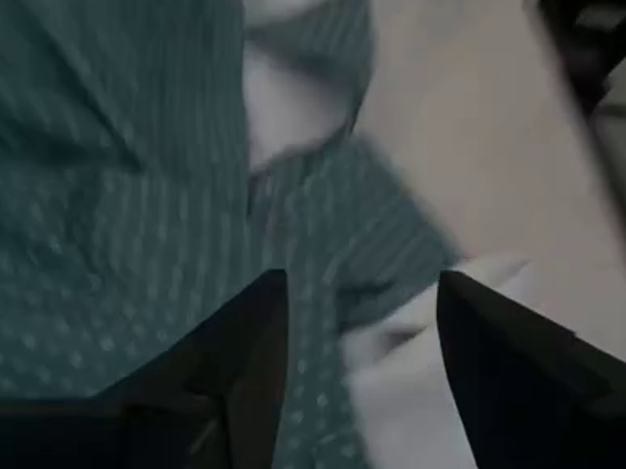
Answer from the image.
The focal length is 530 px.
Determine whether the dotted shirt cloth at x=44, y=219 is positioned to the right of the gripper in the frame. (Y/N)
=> N
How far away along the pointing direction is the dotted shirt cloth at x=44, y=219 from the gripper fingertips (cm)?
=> roughly 8.2 centimetres
